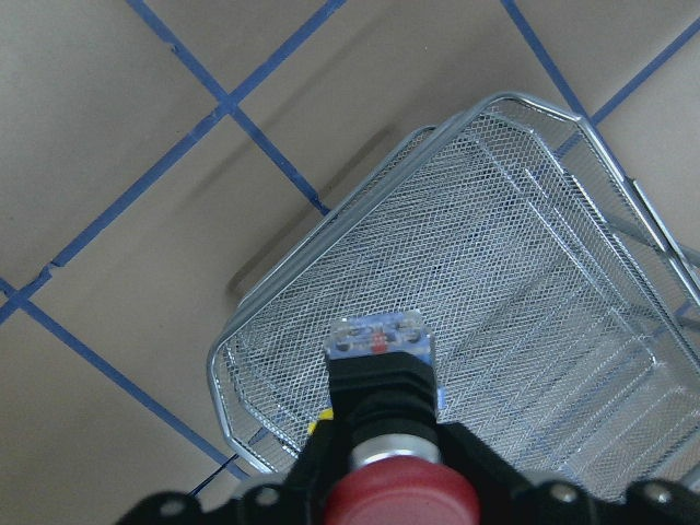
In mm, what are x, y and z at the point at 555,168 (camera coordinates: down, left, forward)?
(-66, -142, 357)

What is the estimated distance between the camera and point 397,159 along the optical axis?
457mm

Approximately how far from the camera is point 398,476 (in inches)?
4.55

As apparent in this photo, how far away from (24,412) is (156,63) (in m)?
0.326

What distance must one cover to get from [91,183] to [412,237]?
0.909ft

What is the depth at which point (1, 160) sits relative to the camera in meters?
0.399

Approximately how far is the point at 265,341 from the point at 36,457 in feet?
0.772

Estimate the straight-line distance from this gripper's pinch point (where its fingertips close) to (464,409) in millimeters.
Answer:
384

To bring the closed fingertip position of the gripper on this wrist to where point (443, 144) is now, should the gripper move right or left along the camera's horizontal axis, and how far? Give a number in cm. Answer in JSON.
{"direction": "right", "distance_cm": 4.2}

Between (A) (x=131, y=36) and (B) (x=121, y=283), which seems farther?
(B) (x=121, y=283)

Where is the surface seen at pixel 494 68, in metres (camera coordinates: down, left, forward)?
(-0.174, -0.128, 0.457)

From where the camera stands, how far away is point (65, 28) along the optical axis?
1.264ft

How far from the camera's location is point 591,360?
534 mm

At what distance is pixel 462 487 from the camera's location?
112 millimetres

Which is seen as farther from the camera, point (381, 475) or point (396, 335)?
point (396, 335)

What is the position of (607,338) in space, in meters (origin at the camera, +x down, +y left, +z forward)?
(0.079, -0.267, 0.532)

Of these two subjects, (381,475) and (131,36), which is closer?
(381,475)

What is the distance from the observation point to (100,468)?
477 millimetres

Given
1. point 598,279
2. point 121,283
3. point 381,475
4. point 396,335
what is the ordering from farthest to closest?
point 598,279 → point 121,283 → point 396,335 → point 381,475

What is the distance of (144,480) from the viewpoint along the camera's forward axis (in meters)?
0.489

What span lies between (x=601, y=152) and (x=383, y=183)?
0.158 m

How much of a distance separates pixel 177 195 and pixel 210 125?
0.213 ft

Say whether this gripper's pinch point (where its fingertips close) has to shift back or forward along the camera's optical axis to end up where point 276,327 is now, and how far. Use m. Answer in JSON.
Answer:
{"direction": "forward", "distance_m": 0.301}

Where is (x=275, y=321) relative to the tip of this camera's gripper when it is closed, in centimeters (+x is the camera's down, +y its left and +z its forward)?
(-0.5, 8.2, 30.0)

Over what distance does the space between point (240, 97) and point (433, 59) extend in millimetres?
171

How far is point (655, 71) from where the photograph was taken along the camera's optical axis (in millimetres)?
487

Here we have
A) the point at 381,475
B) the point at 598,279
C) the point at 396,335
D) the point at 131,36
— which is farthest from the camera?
the point at 598,279
